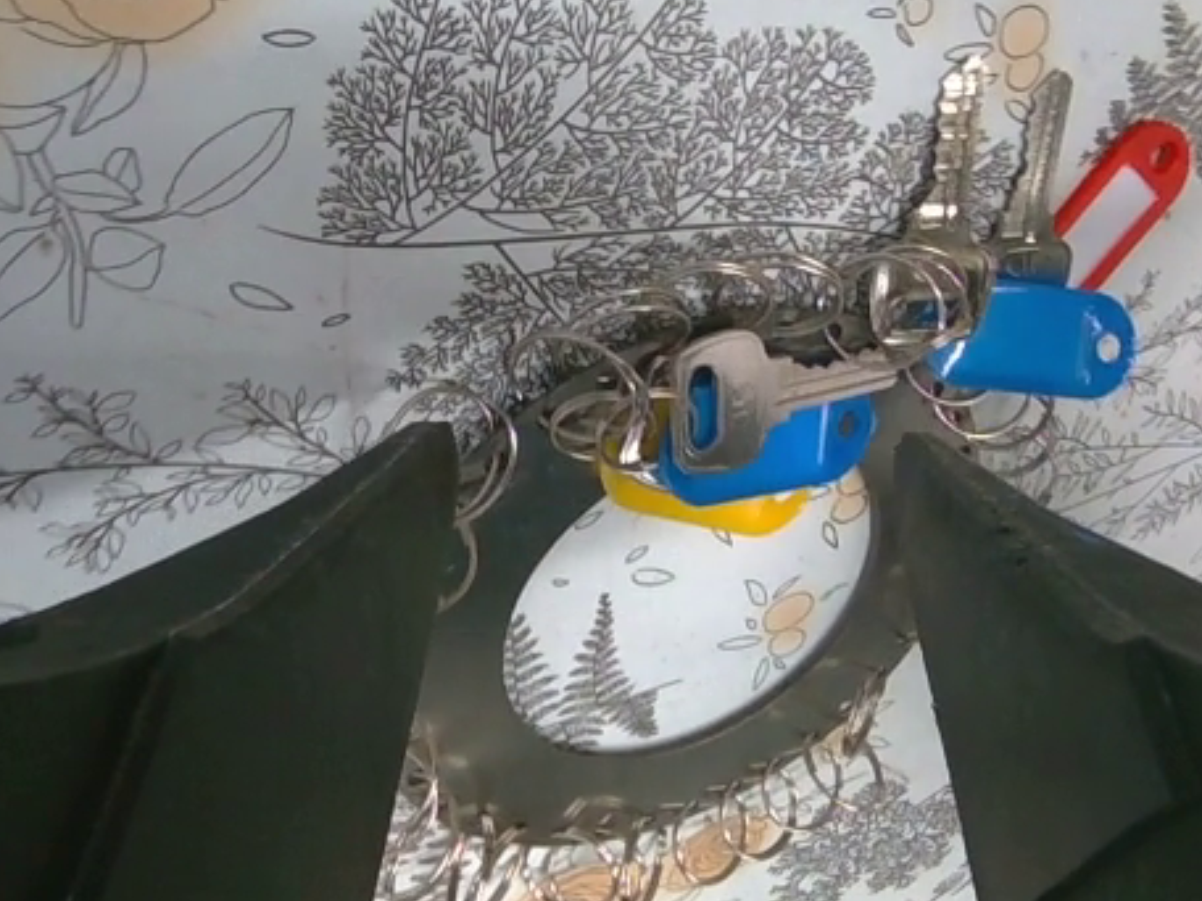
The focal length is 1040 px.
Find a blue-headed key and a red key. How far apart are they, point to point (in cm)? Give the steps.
Blue-headed key: pixel (1050, 341), depth ≈ 20.5 cm
Red key: pixel (1126, 196), depth ≈ 21.2 cm
Gap in the image plane ≈ 3.5 cm
Depth gap = 21.2 - 20.5 = 0.7 cm
Distance = √(gap in the image plane² + depth gap²) = √(3.5² + 0.7²) = 3.6 cm
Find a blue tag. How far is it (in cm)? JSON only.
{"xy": [810, 449], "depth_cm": 19.3}
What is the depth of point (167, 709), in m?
0.07
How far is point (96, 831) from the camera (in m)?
0.06
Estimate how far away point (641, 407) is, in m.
0.17
